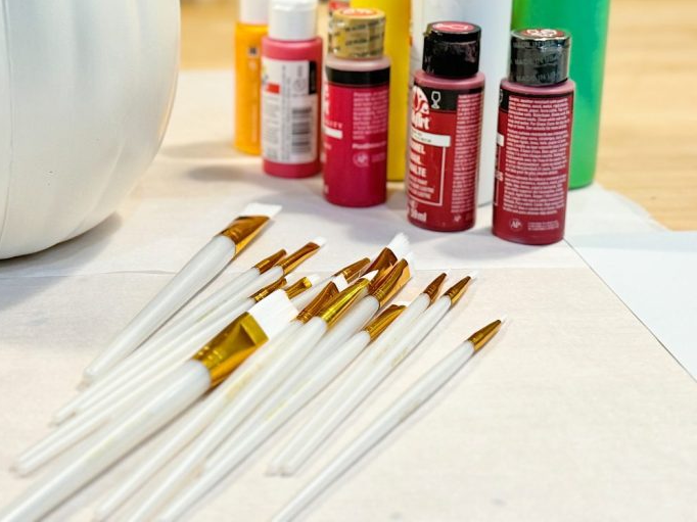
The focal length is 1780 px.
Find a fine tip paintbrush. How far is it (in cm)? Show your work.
Position in the image: (131, 386)
Opposite edges: (13, 470), (284, 277)
Size in pixels = √((284 − 13)² + (470 − 277)²) = 333 px
True size ≈ 13.8 cm
Depth = focal length × true size / size in pixels = 1780 × 13.8 / 333 = 73.8 cm
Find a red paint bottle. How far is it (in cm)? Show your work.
Position in the image: (535, 138)
Opposite edges: (526, 243), (541, 30)
Size in pixels = √((541 − 526)² + (243 − 30)²) = 214 px
True size ≈ 10.4 cm
Depth = focal length × true size / size in pixels = 1780 × 10.4 / 214 = 86.5 cm
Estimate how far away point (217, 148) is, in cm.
103.6
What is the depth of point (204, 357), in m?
0.754
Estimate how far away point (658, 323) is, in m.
0.810
